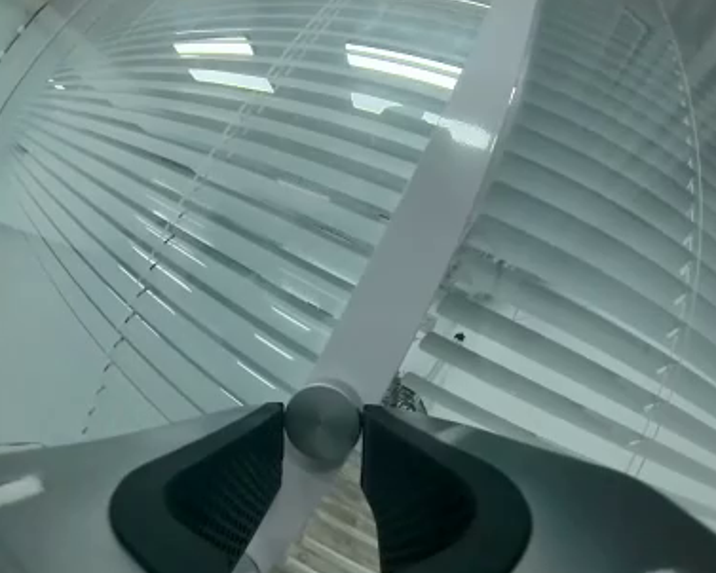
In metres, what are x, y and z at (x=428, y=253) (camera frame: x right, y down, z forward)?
(0.031, -0.014, 0.124)

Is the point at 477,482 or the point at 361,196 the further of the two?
the point at 361,196

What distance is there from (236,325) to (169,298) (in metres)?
0.060

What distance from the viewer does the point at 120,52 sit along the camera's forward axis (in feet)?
0.857

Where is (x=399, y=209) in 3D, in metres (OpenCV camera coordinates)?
(0.020, -0.035, 0.130)

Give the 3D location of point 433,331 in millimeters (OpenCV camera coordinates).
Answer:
(36, 21, 135)

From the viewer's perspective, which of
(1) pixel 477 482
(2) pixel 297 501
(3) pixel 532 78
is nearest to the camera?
(1) pixel 477 482

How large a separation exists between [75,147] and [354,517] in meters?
0.465

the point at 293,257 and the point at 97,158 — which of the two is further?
the point at 97,158

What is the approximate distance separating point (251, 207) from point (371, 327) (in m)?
0.117

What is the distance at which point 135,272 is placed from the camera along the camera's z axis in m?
0.185

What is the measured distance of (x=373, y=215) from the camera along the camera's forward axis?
163 mm

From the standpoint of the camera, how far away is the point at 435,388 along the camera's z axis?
0.428ft

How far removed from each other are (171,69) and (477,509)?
0.401 m

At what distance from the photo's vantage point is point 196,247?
0.590 ft

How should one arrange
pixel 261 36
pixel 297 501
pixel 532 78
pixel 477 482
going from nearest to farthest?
pixel 477 482 < pixel 297 501 < pixel 532 78 < pixel 261 36

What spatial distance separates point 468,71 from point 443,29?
0.284 ft

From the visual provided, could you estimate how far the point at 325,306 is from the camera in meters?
0.158

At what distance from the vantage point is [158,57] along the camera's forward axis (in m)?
0.237

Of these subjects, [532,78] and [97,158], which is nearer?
[532,78]

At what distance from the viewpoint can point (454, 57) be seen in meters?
0.171

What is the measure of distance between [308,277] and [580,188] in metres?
0.162

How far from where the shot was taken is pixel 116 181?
20.8 cm
